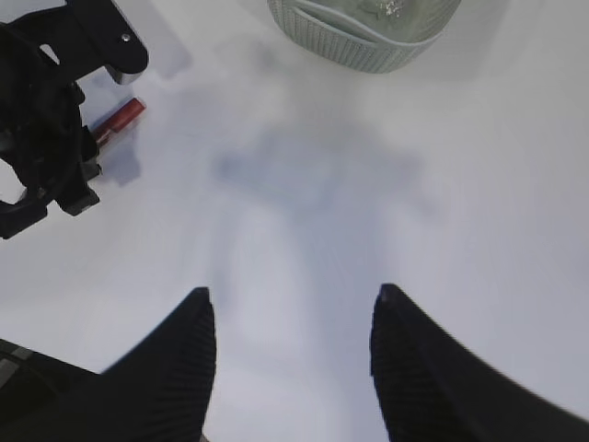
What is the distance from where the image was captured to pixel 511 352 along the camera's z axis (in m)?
0.386

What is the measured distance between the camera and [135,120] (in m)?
0.395

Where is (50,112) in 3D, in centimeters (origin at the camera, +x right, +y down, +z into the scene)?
(-13.3, -4.9, 24.6)

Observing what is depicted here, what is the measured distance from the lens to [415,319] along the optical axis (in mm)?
97

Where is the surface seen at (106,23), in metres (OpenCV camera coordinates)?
(-0.107, -0.101, 0.256)

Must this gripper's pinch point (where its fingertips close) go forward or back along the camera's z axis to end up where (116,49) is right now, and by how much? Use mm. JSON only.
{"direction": "forward", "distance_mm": 137}

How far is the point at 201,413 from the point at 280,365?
0.287 m

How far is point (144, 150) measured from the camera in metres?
0.392

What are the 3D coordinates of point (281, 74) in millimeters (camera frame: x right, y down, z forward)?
(-14, -116, 406)

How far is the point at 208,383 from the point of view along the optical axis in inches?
4.29

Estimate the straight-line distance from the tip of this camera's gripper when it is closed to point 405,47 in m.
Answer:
0.251

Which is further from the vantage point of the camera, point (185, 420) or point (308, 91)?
point (308, 91)

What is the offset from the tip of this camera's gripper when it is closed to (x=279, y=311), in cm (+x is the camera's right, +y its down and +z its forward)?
(-1.3, 6.6, 26.0)

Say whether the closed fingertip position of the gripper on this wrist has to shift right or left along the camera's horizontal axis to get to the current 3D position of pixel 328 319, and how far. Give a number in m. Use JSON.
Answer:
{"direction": "right", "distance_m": 0.028}

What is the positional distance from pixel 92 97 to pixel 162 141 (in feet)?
0.236

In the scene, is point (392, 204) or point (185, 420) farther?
point (392, 204)

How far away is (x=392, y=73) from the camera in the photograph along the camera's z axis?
0.411m

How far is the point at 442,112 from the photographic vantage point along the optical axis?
16.08 inches

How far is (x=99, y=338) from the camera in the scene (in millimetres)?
372

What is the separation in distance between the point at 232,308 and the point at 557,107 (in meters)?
0.341

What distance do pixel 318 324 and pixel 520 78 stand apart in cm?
28.7

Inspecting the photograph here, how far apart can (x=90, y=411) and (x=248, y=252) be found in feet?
1.046

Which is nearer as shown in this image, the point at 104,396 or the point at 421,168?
the point at 104,396

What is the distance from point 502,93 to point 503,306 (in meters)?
0.189

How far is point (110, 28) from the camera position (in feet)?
0.843
